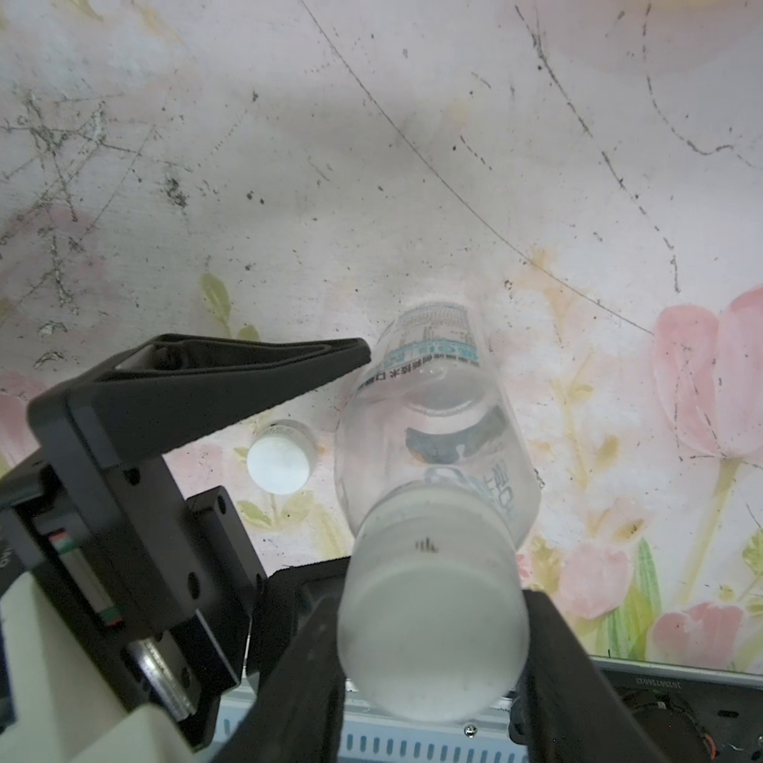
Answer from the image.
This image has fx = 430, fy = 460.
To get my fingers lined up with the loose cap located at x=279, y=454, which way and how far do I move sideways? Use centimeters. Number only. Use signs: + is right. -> -9.2
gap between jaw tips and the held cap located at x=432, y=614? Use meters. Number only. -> 0.015
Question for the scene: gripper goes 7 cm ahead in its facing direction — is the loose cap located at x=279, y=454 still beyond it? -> yes
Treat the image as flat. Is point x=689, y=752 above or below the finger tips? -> below
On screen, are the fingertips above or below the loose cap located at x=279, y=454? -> below
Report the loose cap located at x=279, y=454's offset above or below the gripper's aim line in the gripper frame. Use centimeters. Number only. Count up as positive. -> -6.9
